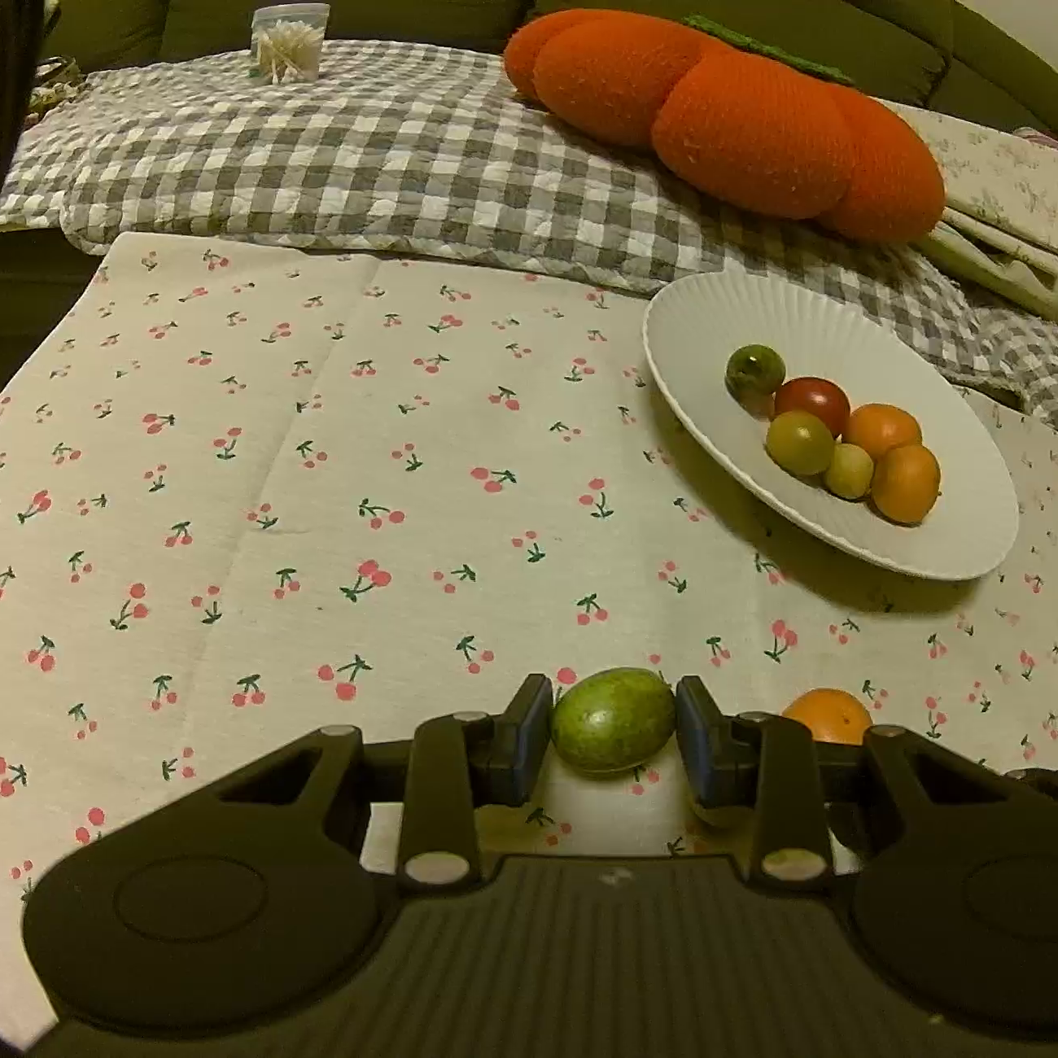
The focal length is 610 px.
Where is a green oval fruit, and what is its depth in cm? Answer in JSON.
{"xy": [614, 719], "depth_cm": 14.6}
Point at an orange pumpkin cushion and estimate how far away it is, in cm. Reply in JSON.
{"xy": [727, 122], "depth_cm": 28.2}
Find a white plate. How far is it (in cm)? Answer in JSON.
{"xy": [704, 325], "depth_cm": 29.4}
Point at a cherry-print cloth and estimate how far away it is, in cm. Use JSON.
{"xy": [296, 487], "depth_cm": 20.3}
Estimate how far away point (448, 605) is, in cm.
19.4
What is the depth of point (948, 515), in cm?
26.7
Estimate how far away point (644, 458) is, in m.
0.252
